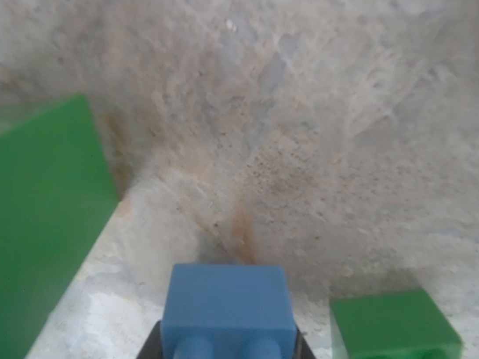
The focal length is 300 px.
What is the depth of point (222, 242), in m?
0.095
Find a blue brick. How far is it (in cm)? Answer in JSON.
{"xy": [228, 326], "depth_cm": 7.1}
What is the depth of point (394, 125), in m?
0.079
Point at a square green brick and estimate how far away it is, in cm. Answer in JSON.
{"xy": [395, 337], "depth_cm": 8.8}
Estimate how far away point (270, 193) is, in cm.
8.8
